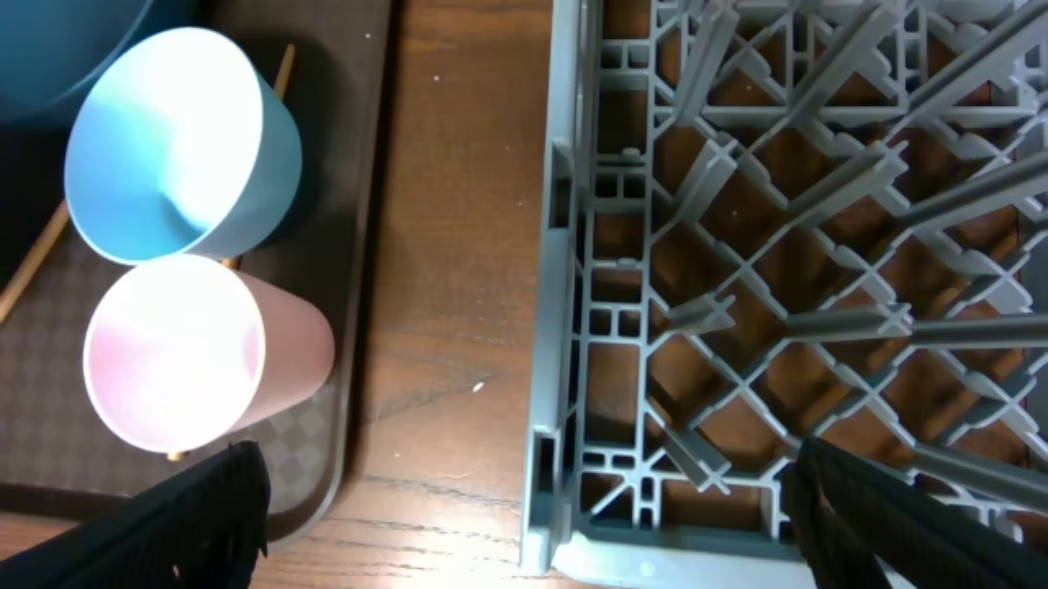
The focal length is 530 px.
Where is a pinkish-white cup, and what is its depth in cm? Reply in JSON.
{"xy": [208, 349], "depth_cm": 25.4}
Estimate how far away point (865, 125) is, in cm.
25.2
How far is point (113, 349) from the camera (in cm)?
21.2
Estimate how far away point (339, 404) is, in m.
0.27
